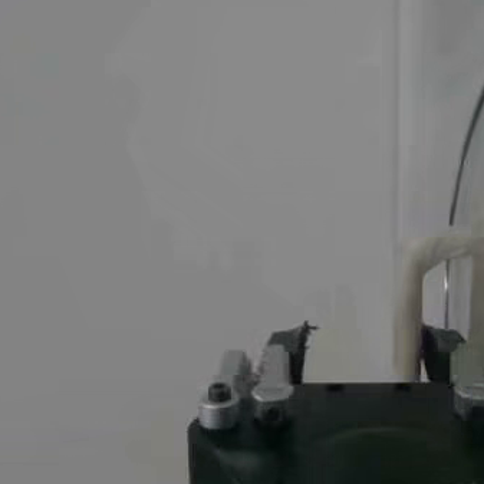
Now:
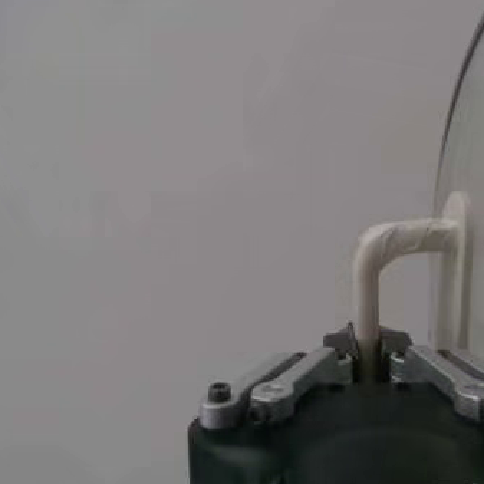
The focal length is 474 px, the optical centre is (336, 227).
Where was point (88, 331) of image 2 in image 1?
out of view
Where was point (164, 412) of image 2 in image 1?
out of view
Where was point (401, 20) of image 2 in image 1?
out of view
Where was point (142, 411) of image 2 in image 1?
out of view
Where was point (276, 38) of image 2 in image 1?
out of view
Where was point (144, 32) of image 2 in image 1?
out of view
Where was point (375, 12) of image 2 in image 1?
out of view
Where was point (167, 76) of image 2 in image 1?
out of view
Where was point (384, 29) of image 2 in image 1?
out of view
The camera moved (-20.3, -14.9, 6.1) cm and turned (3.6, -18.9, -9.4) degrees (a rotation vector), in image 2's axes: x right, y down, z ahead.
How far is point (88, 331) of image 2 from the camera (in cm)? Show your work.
Same point in image 1: out of view, so can't triangulate
Depth by eye ≈ 51.5 cm
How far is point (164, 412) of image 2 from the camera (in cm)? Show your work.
Same point in image 1: out of view, so can't triangulate
Depth by eye ≈ 51.1 cm
